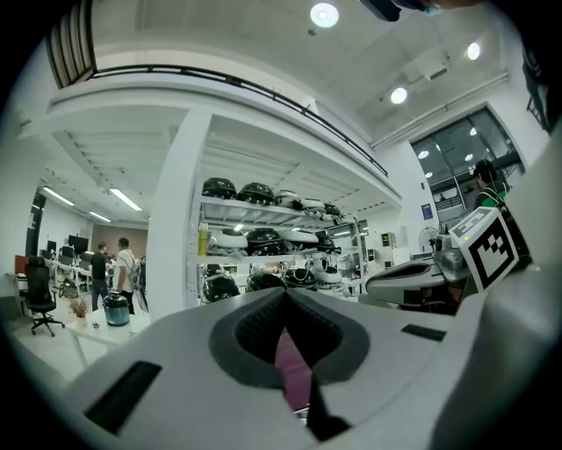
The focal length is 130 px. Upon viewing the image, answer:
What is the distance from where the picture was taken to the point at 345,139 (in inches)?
101.33

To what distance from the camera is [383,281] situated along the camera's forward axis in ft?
0.473

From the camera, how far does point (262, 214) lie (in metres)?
1.296

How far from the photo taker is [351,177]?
2077 mm

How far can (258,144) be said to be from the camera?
1347 millimetres

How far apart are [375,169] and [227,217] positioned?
288.6 centimetres

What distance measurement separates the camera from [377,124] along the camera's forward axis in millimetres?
3731

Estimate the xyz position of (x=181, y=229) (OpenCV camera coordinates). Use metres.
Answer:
(-0.578, 0.042, 0.647)

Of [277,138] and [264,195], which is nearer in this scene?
[264,195]

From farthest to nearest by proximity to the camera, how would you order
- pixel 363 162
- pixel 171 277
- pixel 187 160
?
1. pixel 363 162
2. pixel 187 160
3. pixel 171 277

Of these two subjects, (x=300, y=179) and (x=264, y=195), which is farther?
(x=300, y=179)

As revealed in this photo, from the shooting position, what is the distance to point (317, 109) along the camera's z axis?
2630mm

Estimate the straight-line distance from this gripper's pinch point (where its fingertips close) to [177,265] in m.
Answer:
0.785

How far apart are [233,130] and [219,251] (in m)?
1.146

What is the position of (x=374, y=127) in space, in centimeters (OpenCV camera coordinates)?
(352.6, -365.8, 387.5)

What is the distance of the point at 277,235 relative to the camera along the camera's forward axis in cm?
113.3

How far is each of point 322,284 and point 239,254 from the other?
1.018 meters

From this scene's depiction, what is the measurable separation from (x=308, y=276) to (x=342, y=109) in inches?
177.74

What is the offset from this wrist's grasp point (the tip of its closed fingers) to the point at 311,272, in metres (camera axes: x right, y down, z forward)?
(0.318, 0.520, 1.355)

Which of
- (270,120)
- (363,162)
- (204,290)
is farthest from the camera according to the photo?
(363,162)

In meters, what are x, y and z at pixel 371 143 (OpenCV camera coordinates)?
(3.261, -2.930, 3.978)

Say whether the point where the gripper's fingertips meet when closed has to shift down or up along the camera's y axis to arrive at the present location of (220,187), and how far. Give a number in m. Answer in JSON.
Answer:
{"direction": "up", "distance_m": 0.303}

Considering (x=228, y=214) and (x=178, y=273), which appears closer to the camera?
(x=178, y=273)

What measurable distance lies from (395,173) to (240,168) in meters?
4.892

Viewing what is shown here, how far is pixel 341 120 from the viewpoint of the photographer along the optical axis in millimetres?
3234

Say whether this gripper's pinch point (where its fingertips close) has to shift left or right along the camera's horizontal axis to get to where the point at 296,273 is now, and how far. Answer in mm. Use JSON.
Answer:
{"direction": "right", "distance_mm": 127}

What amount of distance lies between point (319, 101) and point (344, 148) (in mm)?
2273
